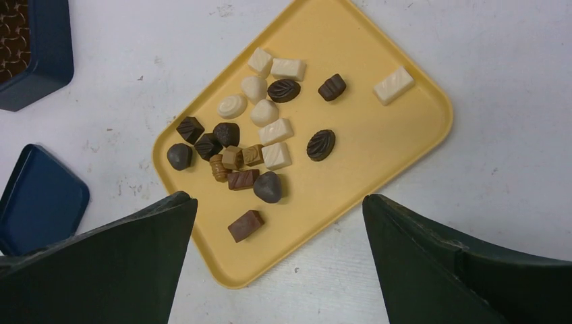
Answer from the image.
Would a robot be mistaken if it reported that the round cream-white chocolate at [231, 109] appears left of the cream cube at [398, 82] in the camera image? no
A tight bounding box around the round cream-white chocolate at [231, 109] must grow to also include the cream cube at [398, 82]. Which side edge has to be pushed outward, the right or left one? right
